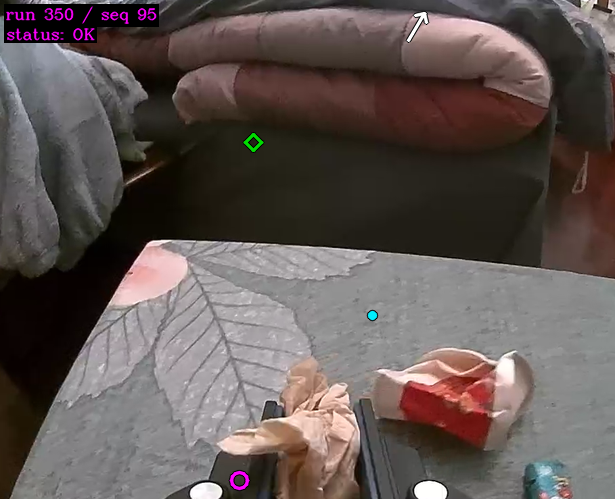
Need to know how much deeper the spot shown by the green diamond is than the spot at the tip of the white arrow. roughly 17.7 cm
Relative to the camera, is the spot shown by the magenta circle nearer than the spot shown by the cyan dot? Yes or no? yes
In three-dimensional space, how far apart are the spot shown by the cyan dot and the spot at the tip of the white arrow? roughly 38.2 cm
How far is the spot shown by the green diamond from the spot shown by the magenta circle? roughly 57.1 cm
